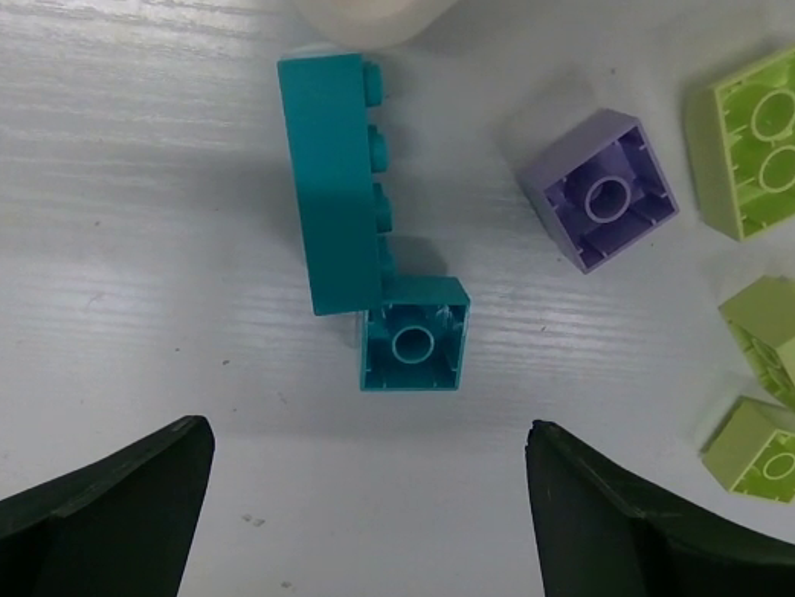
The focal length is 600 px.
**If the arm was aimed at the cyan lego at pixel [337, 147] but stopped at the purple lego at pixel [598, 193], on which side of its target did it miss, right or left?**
right

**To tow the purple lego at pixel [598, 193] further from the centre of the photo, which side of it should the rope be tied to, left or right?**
right

